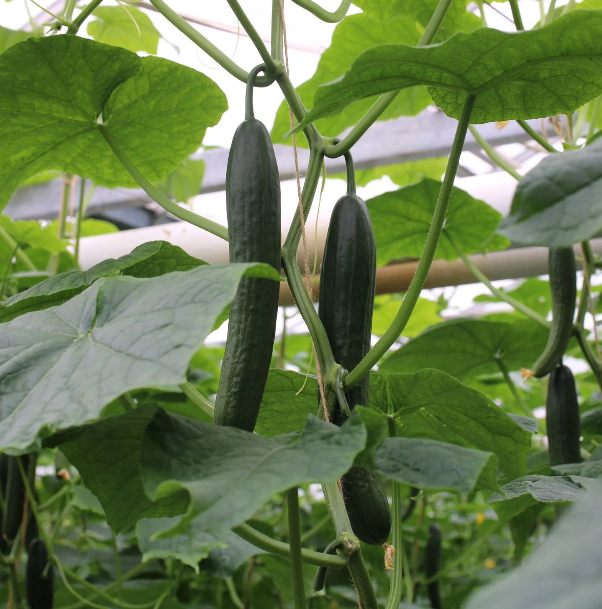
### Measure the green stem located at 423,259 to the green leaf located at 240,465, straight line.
approx 284 millimeters

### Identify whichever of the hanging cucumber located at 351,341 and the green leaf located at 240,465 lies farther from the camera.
It's the hanging cucumber.

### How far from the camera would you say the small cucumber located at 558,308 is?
Approximately 1436 millimeters.

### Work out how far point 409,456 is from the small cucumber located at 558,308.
Close to 640 millimeters.

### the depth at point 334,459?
795 millimeters or so.

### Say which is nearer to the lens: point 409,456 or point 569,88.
The closer one is point 409,456.

